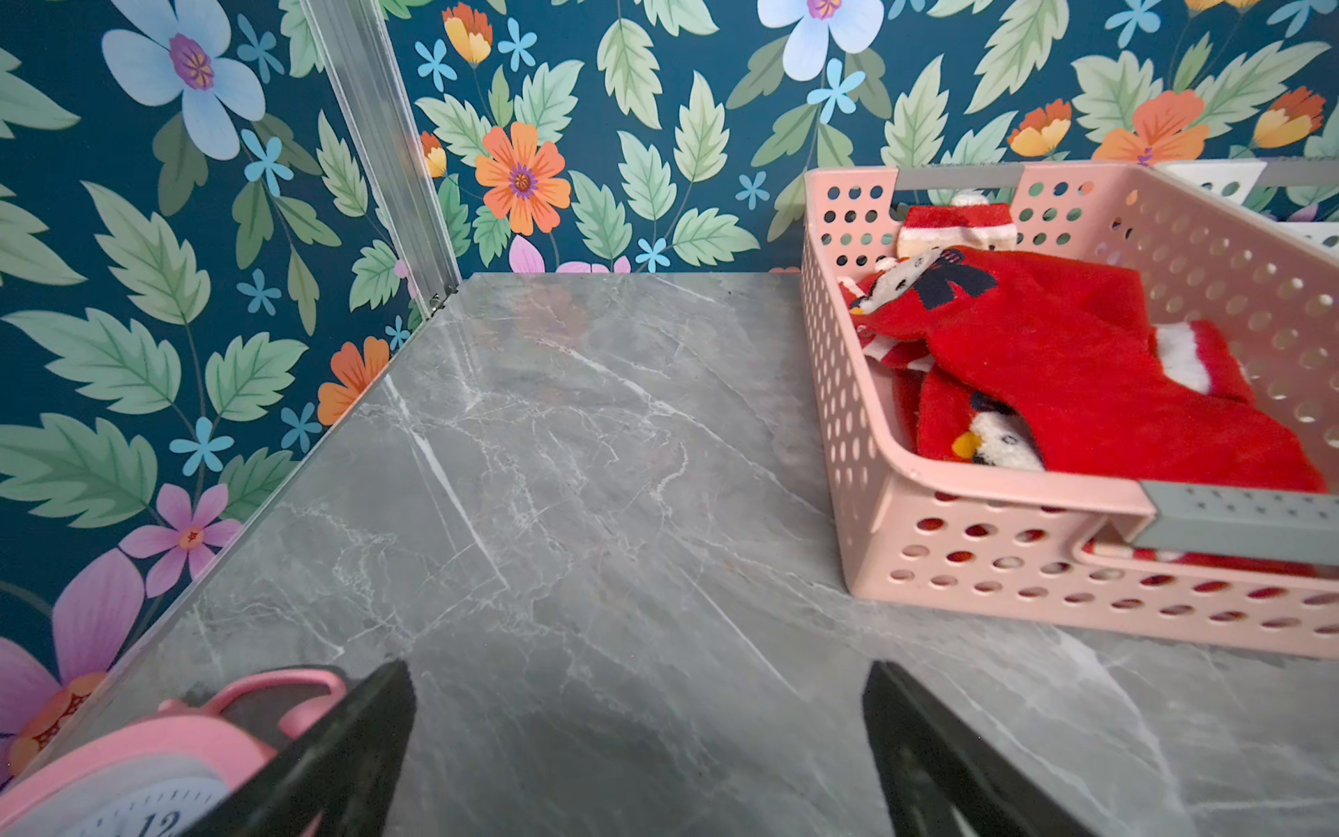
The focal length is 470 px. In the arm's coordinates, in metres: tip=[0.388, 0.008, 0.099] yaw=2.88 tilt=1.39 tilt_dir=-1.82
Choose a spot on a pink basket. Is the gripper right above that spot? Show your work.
Pink basket: pixel (959, 536)
Where the gripper would land: (664, 824)
Error right in the image ≈ 0.103 m
Error up in the image ≈ 0.057 m
Image right, in the arm's axes = (cos(yaw), sin(yaw)) = (cos(2.88), sin(2.88)) = (-0.966, 0.259)
Image up, in the arm's axes = (-sin(yaw), cos(yaw)) = (-0.259, -0.966)
Move = error right × image right + error up × image up = 0.103 × (-0.966, 0.259) + 0.057 × (-0.259, -0.966) = (-0.114, -0.028) m
Goal = tip + move = (0.388, 0.008) + (-0.114, -0.028) = (0.274, -0.020) m
Distance to move = √((-0.114)² + (-0.028)²) = 0.117 m
Lined up (within 0.02 m)? 0.117 ≥ 0.02, so no
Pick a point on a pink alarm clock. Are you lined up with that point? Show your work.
Pink alarm clock: pixel (137, 782)
Where the gripper would land: (664, 824)
Error right in the image ≈ -0.149 m
Error up in the image ≈ 0.001 m
Image right, in the arm's axes = (cos(yaw), sin(yaw)) = (cos(2.88), sin(2.88)) = (-0.966, 0.259)
Image up, in the arm's axes = (-sin(yaw), cos(yaw)) = (-0.259, -0.966)
Move = error right × image right + error up × image up = -0.149 × (-0.966, 0.259) + 0.001 × (-0.259, -0.966) = (0.144, -0.040) m
Goal = tip + move = (0.388, 0.008) + (0.144, -0.040) = (0.532, -0.032) m
Distance to move = √(0.144² + (-0.040)²) = 0.149 m
Lined up (within 0.02 m)? 0.149 ≥ 0.02, so no
